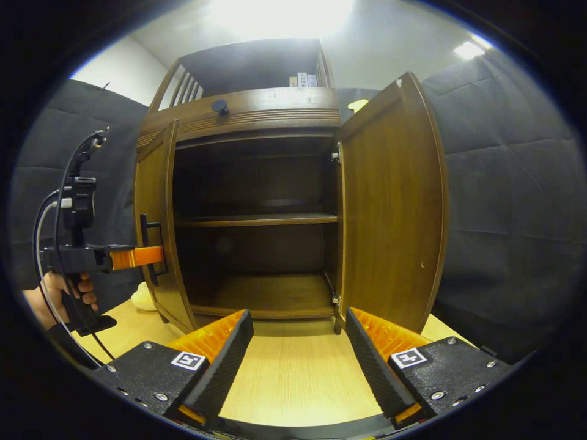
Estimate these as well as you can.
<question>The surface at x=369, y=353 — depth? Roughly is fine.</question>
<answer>0.08 m.</answer>
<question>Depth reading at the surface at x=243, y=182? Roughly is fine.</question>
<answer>0.74 m.</answer>
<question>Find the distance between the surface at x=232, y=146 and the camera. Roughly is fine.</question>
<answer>0.47 m.</answer>
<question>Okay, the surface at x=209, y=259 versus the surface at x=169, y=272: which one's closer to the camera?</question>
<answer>The surface at x=169, y=272.</answer>
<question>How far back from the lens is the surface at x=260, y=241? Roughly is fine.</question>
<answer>0.79 m.</answer>
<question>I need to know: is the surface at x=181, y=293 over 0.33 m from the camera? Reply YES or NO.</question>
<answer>NO.</answer>
